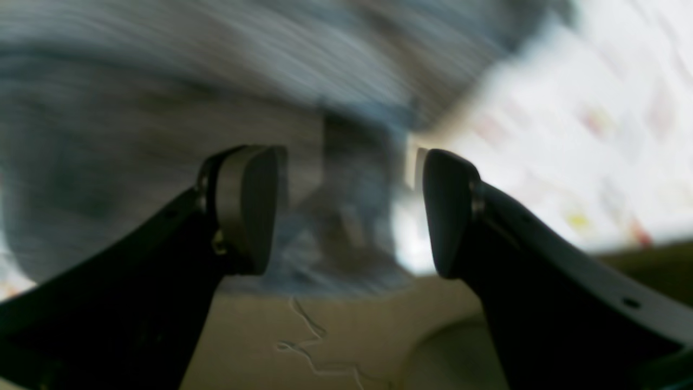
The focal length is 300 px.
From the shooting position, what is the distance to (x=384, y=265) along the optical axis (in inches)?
6.36

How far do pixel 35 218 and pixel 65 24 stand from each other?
0.292 feet

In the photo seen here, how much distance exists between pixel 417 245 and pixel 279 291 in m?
0.080

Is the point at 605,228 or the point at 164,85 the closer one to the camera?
the point at 164,85

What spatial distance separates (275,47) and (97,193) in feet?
0.338

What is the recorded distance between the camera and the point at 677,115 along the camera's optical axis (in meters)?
0.133

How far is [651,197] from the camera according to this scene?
0.150 meters

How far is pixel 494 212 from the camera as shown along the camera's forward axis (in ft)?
0.245

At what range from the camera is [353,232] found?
151 millimetres

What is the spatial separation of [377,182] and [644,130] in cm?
12.6

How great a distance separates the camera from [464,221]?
81 millimetres

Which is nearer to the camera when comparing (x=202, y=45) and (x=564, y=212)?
(x=202, y=45)

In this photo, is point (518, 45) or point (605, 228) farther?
point (605, 228)

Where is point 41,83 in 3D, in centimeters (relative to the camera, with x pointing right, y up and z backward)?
(-11.7, 4.3, -11.1)

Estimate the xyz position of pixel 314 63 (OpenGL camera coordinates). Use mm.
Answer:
(-13, 51, -115)

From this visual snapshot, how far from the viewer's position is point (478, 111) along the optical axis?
0.128 m

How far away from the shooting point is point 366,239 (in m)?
0.153

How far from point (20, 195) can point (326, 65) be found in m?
0.148

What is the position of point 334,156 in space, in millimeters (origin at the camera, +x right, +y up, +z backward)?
(-6, 17, -133)

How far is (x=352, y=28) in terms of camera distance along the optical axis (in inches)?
4.38

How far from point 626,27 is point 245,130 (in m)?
0.160
